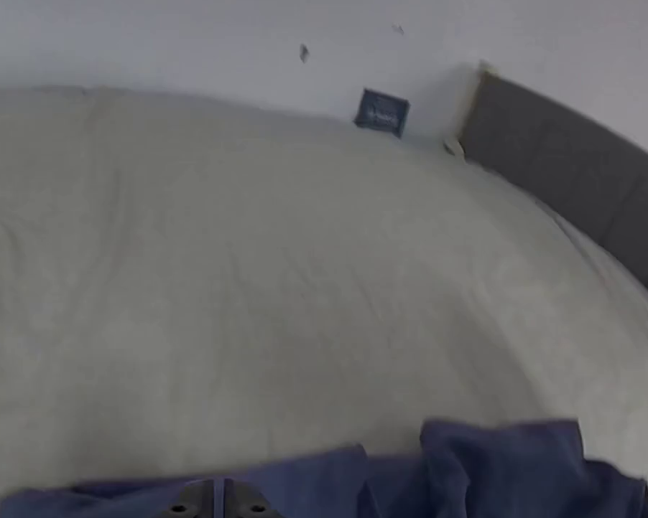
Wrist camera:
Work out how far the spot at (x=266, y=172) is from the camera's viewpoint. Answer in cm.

56.9

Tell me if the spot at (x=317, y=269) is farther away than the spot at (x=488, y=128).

no

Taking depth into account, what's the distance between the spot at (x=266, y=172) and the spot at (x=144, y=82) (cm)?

65.0

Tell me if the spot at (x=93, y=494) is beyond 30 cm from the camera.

no

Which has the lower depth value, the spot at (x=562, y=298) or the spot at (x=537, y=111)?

spot at (x=562, y=298)

